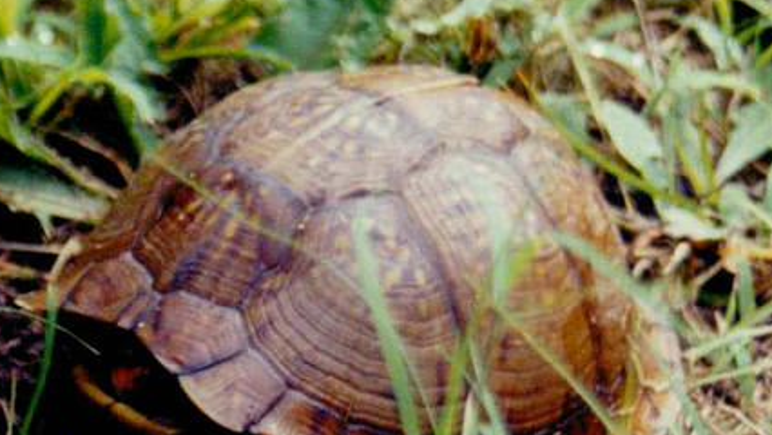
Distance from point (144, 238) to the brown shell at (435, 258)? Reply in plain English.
The actual distance between the brown shell at (435, 258) and point (144, 238) is close to 2.4 in.
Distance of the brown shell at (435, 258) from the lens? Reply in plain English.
Along the camera's viewing axis, the brown shell at (435, 258) is 16.4 in out.
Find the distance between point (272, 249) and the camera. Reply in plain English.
The estimated depth of point (272, 249) from the camera is 16.5 in.
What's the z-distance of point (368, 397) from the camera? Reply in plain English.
The picture puts point (368, 397) at a depth of 16.2 in.
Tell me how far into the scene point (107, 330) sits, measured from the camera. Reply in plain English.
The z-distance from the camera to point (107, 330) is 16.8 in.
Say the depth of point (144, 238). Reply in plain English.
Point (144, 238) is at a depth of 16.9 in.
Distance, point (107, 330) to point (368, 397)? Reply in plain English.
Point (368, 397) lies at a distance from point (107, 330) of about 2.2 in.
